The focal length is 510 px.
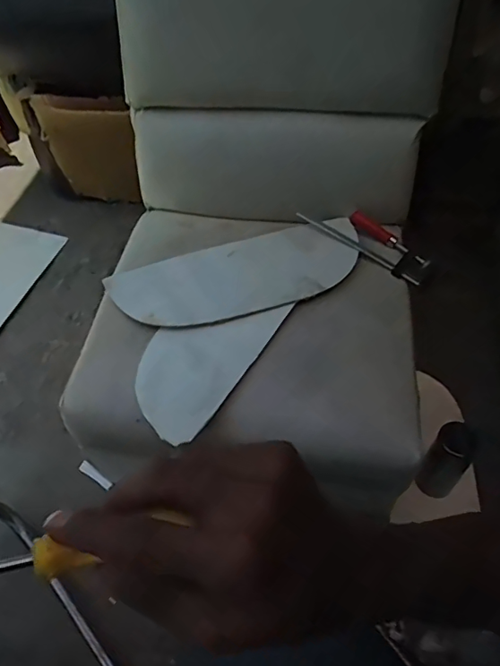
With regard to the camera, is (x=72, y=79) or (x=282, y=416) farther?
(x=72, y=79)

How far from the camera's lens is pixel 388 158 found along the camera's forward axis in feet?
2.895

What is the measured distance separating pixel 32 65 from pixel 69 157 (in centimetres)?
21.4

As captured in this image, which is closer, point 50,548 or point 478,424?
point 50,548

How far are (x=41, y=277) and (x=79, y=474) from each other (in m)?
0.534

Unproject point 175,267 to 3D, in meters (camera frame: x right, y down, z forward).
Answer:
(-0.119, -0.104, 0.803)

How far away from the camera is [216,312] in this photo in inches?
30.24

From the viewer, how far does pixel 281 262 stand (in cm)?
82.7

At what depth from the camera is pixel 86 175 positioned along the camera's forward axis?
4.233 ft

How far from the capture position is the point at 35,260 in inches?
48.81

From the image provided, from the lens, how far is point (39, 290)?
3.966 ft

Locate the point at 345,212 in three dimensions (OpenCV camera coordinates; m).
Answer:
(0.196, -0.248, 1.042)

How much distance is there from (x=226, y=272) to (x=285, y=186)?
26.8 cm

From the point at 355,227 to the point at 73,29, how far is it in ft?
2.352

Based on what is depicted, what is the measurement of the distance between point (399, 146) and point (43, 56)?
0.784 meters

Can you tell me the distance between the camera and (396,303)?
0.822m

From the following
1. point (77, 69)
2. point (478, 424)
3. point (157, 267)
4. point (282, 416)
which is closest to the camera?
point (282, 416)

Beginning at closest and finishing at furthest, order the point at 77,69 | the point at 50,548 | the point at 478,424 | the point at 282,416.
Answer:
the point at 50,548 < the point at 282,416 < the point at 478,424 < the point at 77,69

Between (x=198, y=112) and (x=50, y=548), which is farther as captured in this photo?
(x=198, y=112)

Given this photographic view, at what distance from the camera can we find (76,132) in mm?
1161

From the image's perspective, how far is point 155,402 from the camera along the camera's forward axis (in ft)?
2.271

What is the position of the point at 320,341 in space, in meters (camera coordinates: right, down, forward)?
(0.102, 0.012, 0.734)

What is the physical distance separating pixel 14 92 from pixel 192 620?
125.7cm
